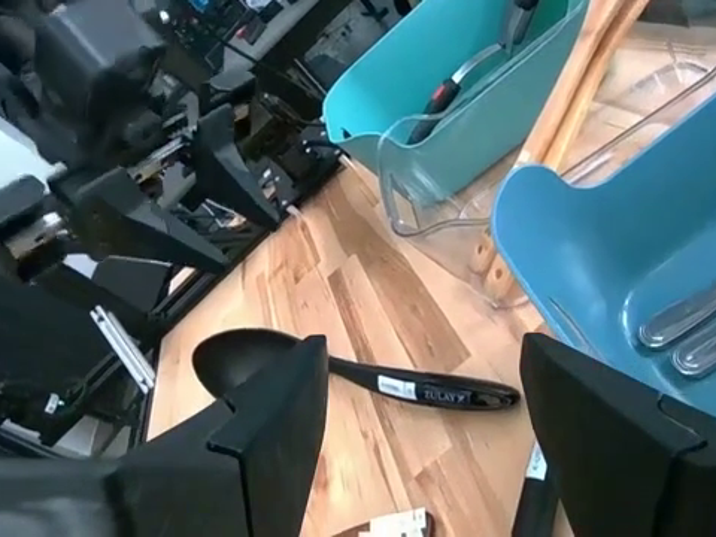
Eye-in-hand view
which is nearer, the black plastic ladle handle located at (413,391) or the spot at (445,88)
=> The black plastic ladle handle located at (413,391).
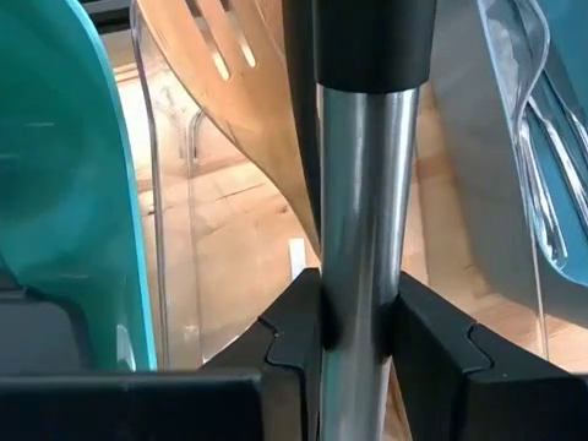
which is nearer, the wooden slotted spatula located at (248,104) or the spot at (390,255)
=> The spot at (390,255).
